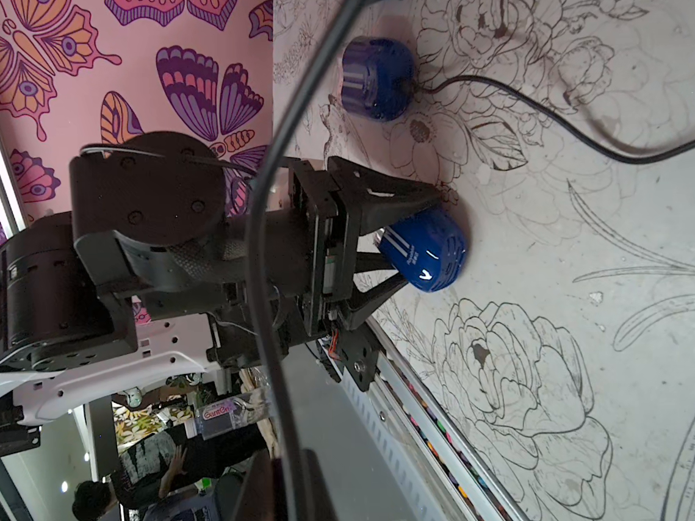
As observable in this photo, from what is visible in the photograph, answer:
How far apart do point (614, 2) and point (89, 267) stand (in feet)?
0.835

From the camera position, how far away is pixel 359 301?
0.302 m

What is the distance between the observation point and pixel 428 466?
0.387 meters

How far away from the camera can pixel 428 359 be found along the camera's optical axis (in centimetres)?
36.1

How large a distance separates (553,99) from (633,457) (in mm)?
168

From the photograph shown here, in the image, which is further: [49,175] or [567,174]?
[49,175]

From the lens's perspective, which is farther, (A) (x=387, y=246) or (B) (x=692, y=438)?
(A) (x=387, y=246)

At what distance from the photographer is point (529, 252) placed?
0.254 m

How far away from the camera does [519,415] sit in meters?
0.286

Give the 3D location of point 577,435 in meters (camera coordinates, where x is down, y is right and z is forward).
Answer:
(0.088, 0.122, 0.253)

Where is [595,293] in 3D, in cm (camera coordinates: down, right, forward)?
(1.4, 11.9, 22.7)

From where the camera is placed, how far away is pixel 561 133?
0.734ft

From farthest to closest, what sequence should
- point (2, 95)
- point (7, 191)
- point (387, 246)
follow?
point (7, 191) → point (2, 95) → point (387, 246)

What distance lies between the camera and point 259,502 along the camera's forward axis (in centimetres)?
7.8

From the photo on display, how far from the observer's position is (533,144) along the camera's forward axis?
0.238 m

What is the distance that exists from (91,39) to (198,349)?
428 mm

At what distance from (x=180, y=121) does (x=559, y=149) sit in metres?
0.559
